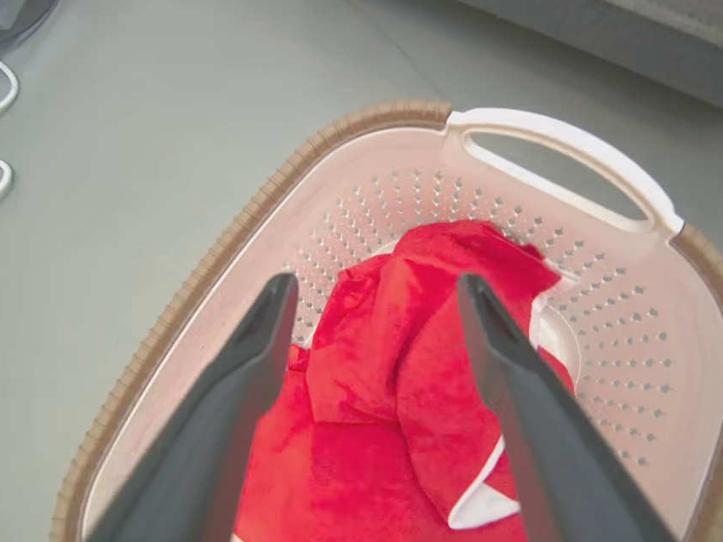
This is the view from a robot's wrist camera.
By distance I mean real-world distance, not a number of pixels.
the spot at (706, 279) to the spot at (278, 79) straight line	39.0 cm
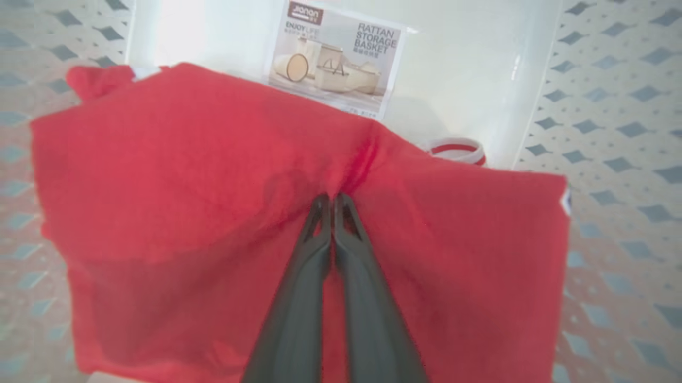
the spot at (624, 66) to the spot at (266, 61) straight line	13.9 cm
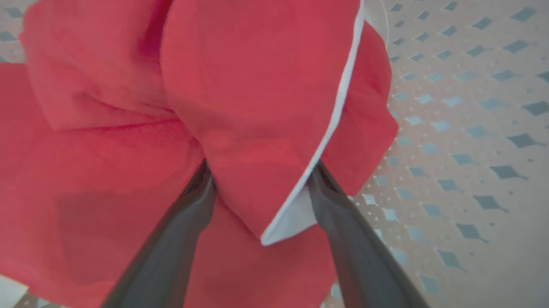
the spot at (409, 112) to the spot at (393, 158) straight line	2.5 cm
